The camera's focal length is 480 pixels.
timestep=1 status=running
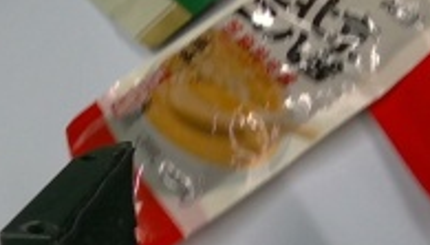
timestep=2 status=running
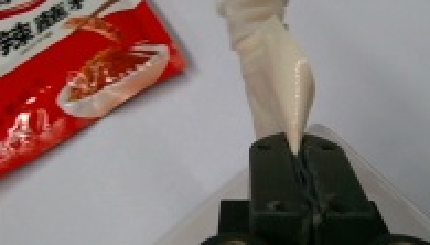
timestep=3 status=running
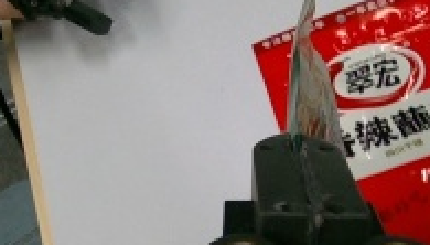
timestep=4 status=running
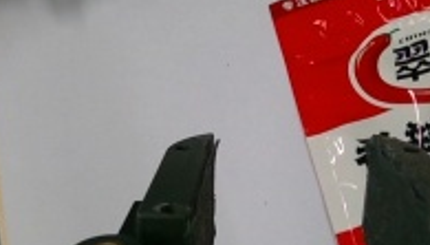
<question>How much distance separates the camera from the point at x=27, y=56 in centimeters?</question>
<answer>37 cm</answer>
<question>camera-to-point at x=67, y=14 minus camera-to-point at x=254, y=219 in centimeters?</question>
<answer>12 cm</answer>
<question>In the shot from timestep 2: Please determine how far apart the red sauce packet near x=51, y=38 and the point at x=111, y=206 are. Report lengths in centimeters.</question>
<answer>13 cm</answer>
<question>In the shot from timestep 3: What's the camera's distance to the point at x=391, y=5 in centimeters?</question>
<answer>40 cm</answer>
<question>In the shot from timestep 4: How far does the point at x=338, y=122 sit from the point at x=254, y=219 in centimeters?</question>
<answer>7 cm</answer>
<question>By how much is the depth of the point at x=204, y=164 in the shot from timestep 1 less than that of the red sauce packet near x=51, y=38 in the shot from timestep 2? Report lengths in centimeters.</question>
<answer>16 cm</answer>
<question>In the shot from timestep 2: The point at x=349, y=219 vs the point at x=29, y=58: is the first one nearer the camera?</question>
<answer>yes</answer>
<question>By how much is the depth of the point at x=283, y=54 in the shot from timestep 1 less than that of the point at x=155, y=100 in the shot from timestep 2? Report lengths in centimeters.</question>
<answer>11 cm</answer>
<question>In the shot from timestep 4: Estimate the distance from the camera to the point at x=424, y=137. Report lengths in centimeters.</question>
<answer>25 cm</answer>
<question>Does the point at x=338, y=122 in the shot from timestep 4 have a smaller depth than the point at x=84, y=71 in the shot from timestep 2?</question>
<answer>yes</answer>
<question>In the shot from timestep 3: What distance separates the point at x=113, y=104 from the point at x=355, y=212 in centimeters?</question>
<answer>38 cm</answer>
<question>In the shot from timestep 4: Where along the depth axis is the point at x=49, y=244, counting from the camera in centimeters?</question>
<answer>30 cm</answer>
